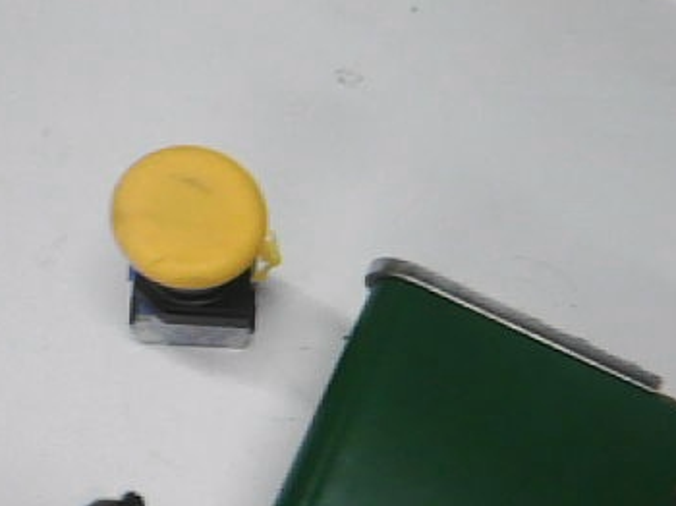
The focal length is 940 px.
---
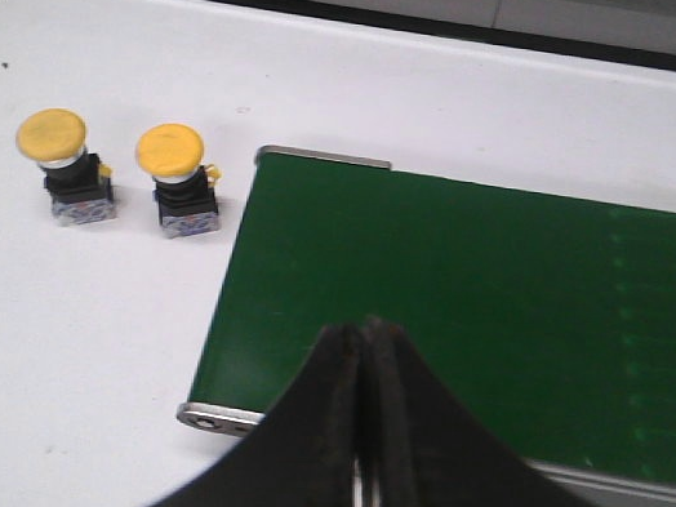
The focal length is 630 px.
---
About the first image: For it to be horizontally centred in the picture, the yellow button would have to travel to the right.
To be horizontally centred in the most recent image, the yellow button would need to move right.
